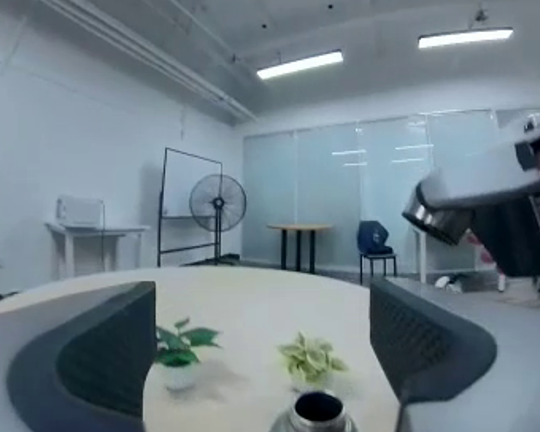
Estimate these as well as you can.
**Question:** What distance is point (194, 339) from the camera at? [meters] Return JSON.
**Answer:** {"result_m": 0.332}

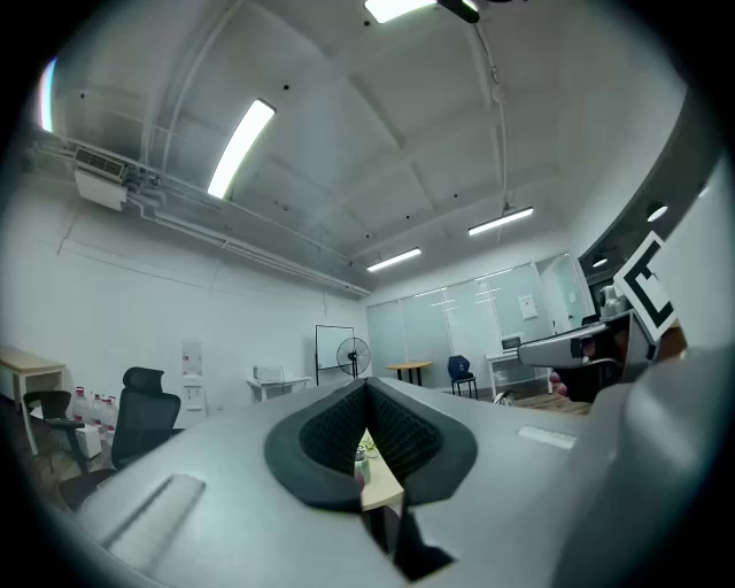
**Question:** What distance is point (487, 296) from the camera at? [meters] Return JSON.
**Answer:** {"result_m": 3.257}

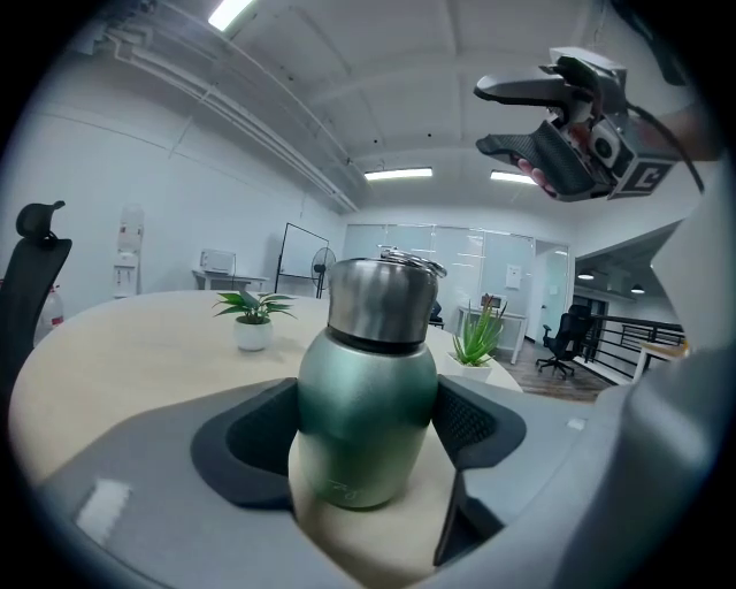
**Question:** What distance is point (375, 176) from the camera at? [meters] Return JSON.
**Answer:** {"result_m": 2.752}

